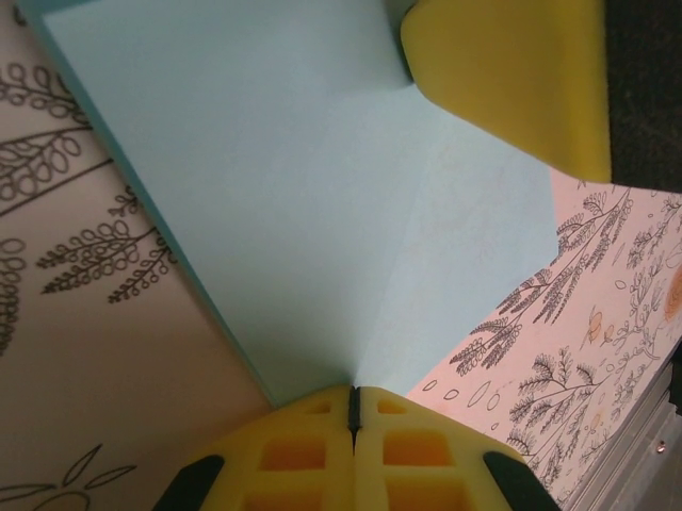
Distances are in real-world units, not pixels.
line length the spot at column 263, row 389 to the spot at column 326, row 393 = 14 mm
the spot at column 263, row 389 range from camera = 80 mm
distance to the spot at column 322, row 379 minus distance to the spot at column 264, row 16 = 27 mm
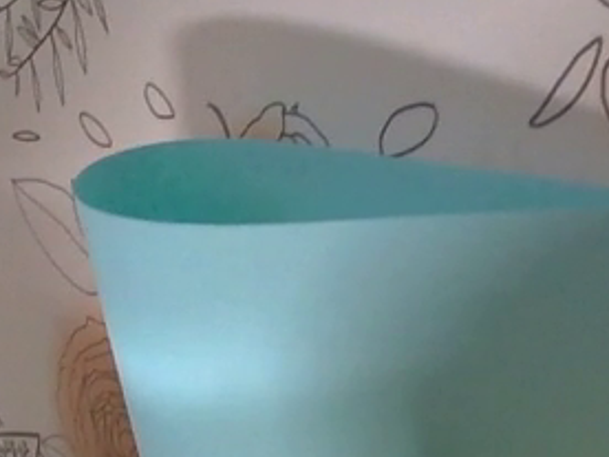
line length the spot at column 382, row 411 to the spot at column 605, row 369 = 25 mm
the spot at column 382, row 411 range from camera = 87 mm
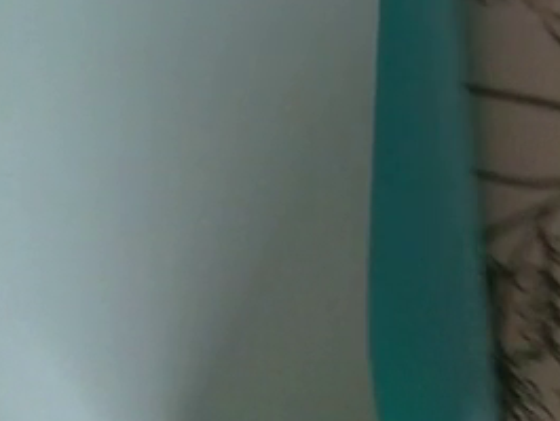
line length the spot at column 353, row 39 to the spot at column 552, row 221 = 25 mm
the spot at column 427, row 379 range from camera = 87 mm
